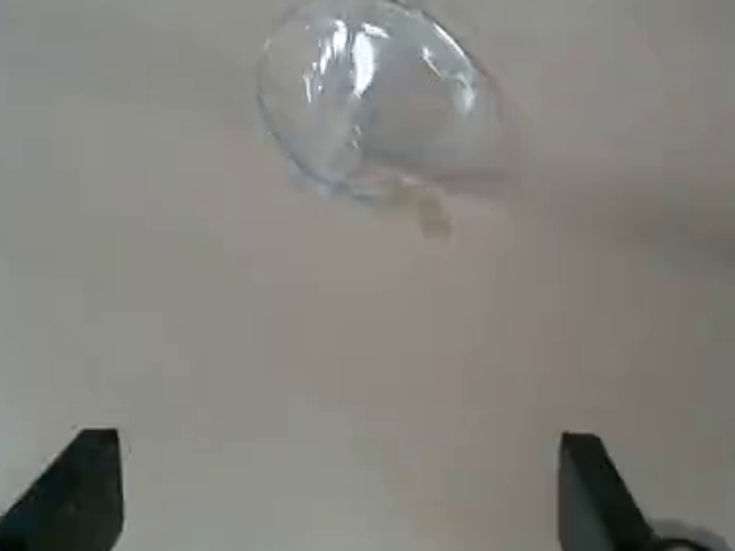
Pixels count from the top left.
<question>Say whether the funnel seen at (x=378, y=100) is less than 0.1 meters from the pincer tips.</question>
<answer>No</answer>
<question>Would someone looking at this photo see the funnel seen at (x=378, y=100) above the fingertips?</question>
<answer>Yes</answer>
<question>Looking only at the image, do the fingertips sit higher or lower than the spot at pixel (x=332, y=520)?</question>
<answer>Higher</answer>
